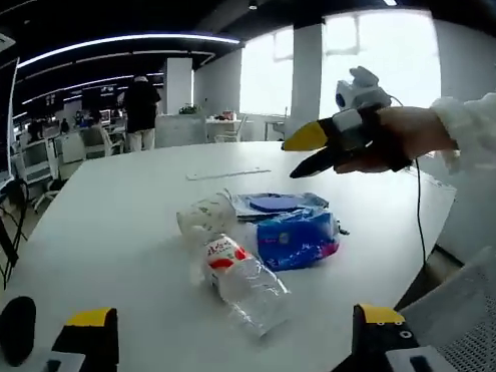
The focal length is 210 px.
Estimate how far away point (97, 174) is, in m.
0.685
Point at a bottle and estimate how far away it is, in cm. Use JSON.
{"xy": [256, 296], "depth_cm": 20.3}
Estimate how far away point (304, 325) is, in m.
0.210
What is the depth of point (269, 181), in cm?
62.9
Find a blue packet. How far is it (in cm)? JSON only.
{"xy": [299, 238], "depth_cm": 31.8}
